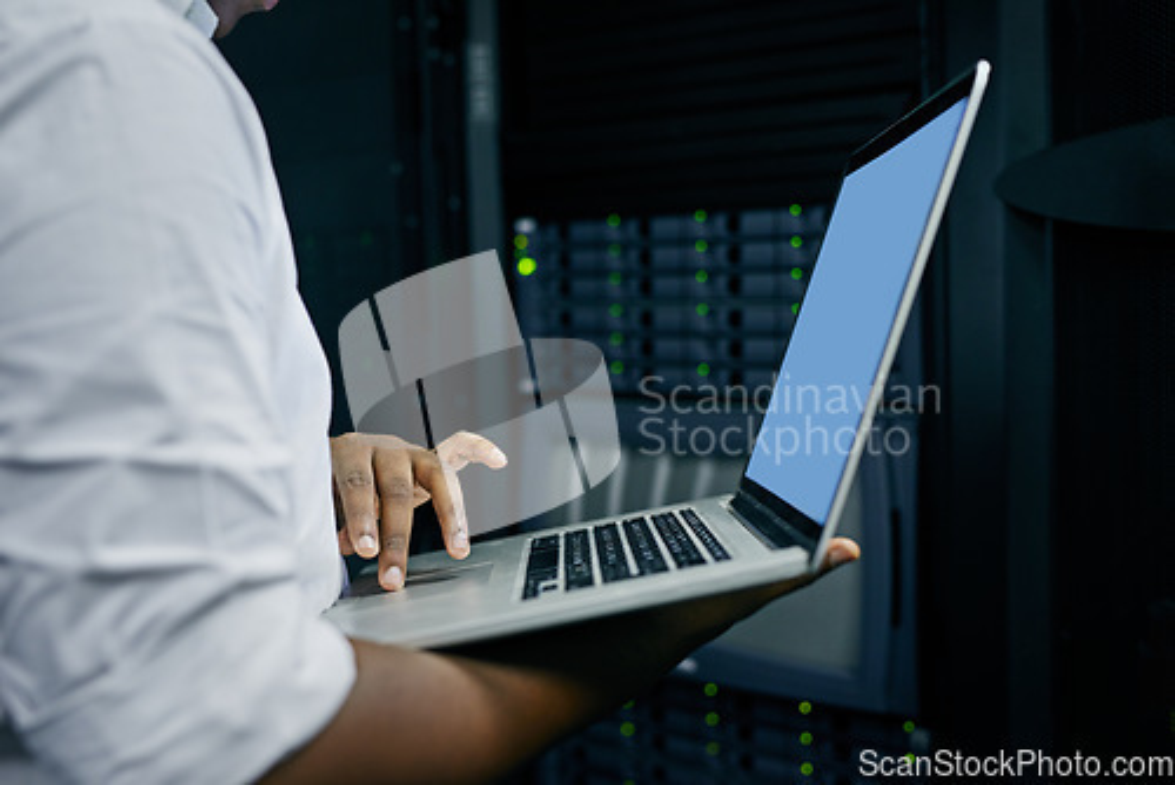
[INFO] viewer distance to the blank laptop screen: 558 mm
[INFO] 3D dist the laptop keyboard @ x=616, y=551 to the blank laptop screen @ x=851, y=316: 160 mm
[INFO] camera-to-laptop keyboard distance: 542 mm
